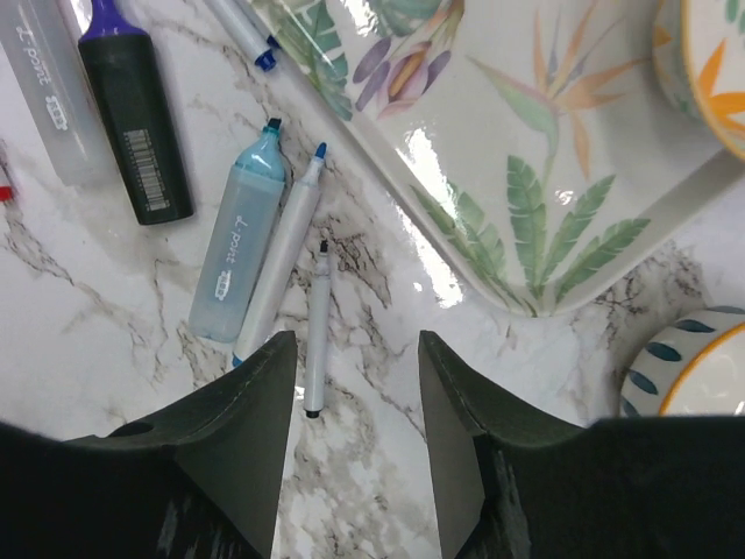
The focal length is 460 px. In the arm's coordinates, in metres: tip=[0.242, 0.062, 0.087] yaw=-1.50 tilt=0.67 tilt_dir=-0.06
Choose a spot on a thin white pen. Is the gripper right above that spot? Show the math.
Thin white pen: pixel (319, 305)
Spot straight below the gripper: (346, 290)
Gap right in the image ≈ -0.013 m
Gap up in the image ≈ -0.006 m
Image right, in the arm's axes = (cos(yaw), sin(yaw)) = (cos(-1.50), sin(-1.50)) = (0.071, -0.997)
Image up, in the arm's axes = (-sin(yaw), cos(yaw)) = (0.997, 0.071)
Move = gap right × image right + gap up × image up = -0.013 × (0.071, -0.997) + (-0.006) × (0.997, 0.071) = (-0.007, 0.013) m
Target = tip + move = (0.242, 0.062) + (-0.007, 0.013) = (0.235, 0.075) m
Length of the move = √((-0.007)² + 0.013²) = 0.015 m
Lined up (within 0.02 m)? 0.015 < 0.02, so yes
